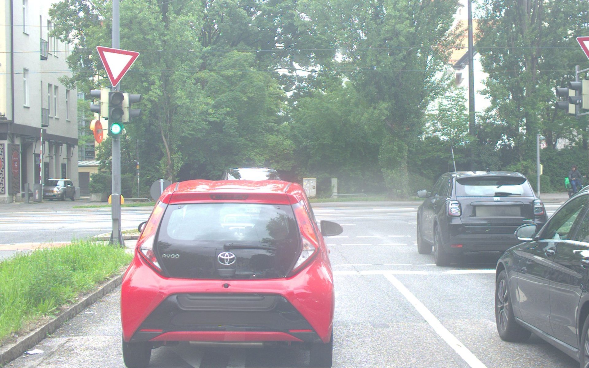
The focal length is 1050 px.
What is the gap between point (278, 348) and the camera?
7476 millimetres

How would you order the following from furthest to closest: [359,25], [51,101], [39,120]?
1. [51,101]
2. [39,120]
3. [359,25]

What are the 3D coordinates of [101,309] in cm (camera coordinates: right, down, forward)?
(-207, 139, 1136)

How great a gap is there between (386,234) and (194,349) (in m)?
17.5

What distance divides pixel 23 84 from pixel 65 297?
168 feet

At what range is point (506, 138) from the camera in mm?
58810

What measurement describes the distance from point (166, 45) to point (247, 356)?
4339 cm

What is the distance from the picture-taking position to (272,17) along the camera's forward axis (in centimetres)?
6662

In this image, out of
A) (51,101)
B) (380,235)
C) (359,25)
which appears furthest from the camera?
(51,101)

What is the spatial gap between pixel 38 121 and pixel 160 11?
15950mm

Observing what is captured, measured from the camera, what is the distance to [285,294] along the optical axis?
24.6 feet

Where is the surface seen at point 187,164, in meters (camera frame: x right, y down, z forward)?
(-5.25, -0.76, 52.41)

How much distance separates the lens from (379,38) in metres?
48.2

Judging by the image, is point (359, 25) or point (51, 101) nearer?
point (359, 25)

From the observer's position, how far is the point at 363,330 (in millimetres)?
10299

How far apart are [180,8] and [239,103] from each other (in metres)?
9.50

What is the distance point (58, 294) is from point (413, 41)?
40834 millimetres

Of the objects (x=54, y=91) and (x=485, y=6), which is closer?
(x=485, y=6)

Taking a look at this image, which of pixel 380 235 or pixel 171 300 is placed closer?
pixel 171 300

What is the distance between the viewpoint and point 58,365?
8.25 meters

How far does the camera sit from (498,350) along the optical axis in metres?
9.24

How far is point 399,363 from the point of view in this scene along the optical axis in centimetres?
854

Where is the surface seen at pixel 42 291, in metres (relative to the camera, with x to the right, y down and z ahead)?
(-2.42, 1.07, 10.17)
